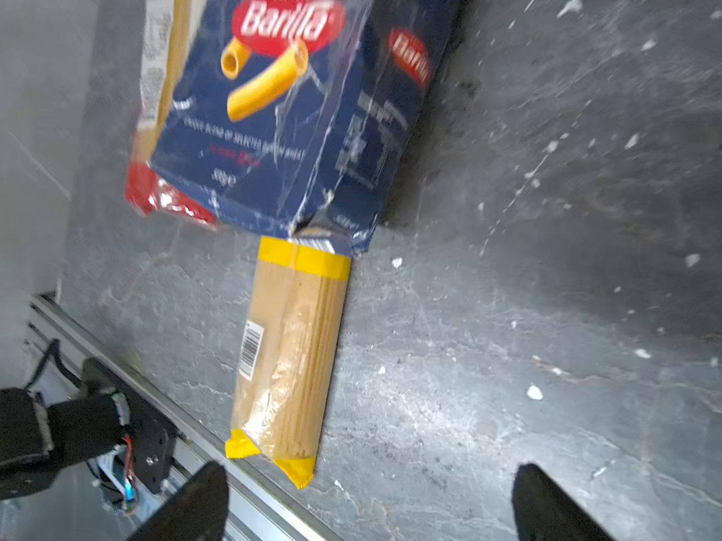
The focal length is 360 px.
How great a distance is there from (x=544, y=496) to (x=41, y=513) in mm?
734

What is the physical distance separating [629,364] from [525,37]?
0.181m

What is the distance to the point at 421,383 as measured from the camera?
236 mm

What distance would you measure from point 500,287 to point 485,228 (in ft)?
0.116

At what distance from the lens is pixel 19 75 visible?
524 millimetres

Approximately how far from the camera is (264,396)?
261 mm

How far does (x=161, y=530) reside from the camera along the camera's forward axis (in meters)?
0.070

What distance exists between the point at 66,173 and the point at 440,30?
649 millimetres

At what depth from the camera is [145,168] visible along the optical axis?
1.044 ft

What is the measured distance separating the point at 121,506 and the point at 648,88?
0.590m

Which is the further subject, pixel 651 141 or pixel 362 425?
pixel 362 425

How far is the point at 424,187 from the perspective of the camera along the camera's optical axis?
0.786 feet

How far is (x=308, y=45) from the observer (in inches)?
7.21

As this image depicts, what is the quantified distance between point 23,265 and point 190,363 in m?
0.419

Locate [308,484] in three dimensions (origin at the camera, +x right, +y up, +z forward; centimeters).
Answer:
(-4.1, -15.9, 28.3)

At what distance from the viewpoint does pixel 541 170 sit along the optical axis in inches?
7.90

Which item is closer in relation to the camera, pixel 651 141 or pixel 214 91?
pixel 651 141

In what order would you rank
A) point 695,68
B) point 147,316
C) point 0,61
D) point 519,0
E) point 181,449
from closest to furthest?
point 695,68, point 519,0, point 181,449, point 147,316, point 0,61

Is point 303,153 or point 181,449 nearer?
point 303,153

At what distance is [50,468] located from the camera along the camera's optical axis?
340 mm

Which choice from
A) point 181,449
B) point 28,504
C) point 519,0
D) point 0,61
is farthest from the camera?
point 28,504

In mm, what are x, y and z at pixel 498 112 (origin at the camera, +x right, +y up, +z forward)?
(83, 90, 215)

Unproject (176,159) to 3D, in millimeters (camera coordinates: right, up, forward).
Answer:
(-114, 64, 227)
